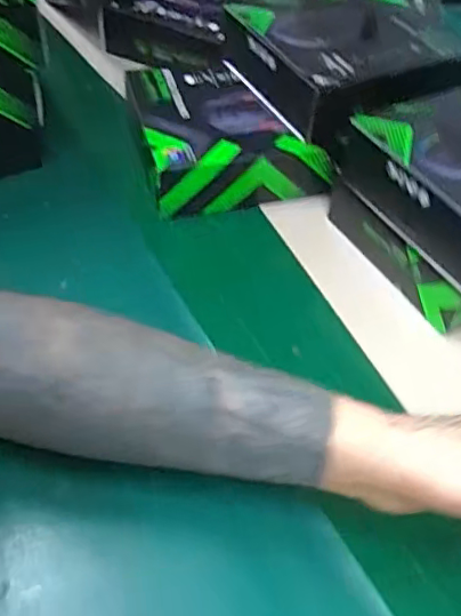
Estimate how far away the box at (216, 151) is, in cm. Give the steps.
Opposite edges: (143, 155), (328, 157)
True size ≈ 17.4 cm
Apparent size = √((328 - 143)² + (157 - 155)²) = 185 px
Focal length ≈ 660 px
Depth = focal length × true size / apparent size = 660 × 17.4 / 185 = 62.1 cm
